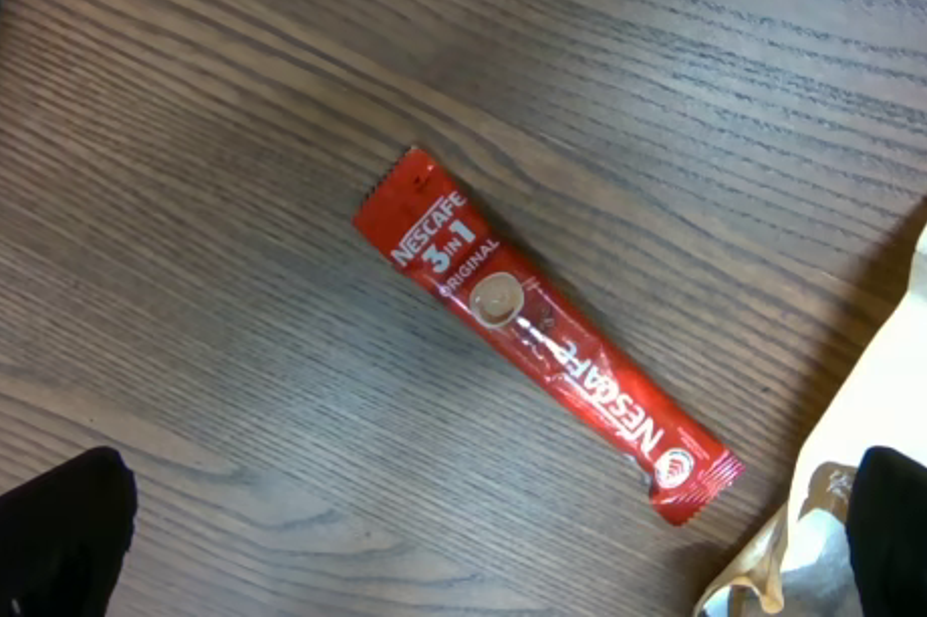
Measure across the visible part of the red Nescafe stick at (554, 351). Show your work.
True size: about 15.5 cm
Edges: (382, 181), (706, 501)
Size in the image = sqrt((706 - 382)^2 + (501 - 181)^2) = 455 px
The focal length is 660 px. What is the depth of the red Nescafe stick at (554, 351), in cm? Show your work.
Distance = focal length * true size / size in the image = 660 * 15.5 / 455 = 22.5 cm
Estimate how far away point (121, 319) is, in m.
0.238
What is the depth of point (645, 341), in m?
0.221
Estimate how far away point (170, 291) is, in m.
0.233
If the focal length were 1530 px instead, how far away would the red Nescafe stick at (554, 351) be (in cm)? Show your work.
Distance = focal length * true size / size in the image = 1530 * 15.5 / 455 = 52.1 cm
